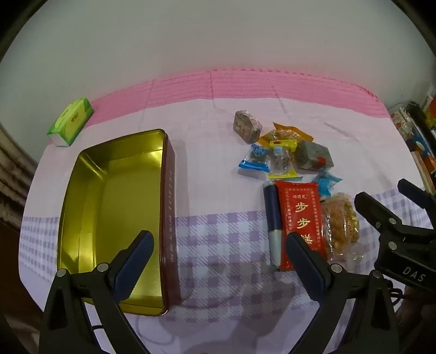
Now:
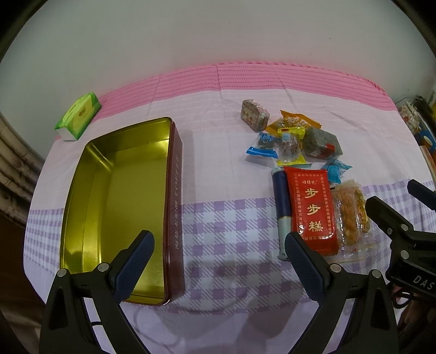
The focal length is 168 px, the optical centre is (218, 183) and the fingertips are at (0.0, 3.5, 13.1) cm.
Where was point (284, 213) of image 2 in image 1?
[275, 226]
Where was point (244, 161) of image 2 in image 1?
[236, 174]
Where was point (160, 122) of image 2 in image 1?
[152, 134]
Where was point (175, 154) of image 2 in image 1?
[168, 167]
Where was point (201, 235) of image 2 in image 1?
[195, 248]
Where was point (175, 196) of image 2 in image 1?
[169, 209]
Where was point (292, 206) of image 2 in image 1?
[283, 220]
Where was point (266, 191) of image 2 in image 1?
[257, 204]
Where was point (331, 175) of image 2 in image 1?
[322, 188]
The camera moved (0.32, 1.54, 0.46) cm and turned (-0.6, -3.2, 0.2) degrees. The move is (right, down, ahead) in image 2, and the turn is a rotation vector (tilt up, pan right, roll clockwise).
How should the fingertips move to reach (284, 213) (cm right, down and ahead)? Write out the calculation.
In image 1: (275, 226)
Lens distortion: too large to triangulate
Depth ≈ 17.6 cm
Right of the camera ≈ 7.4 cm
Down from the camera ≈ 3.3 cm
From the fingertips = (right, down, depth) − fingertips = (7.4, 3.3, 17.6) − (0.0, 3.5, 13.1) = (7.4, -0.2, 4.5) cm
Between the fingers? no
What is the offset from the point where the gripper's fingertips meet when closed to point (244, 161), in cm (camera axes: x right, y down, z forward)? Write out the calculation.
In image 1: (236, 174)
Lens distortion: too large to triangulate
Depth ≈ 23.3 cm
Right of the camera ≈ 3.7 cm
Down from the camera ≈ -3.2 cm
From the fingertips = (right, down, depth) − fingertips = (3.7, -3.2, 23.3) − (0.0, 3.5, 13.1) = (3.7, -6.7, 10.2) cm
Between the fingers? no
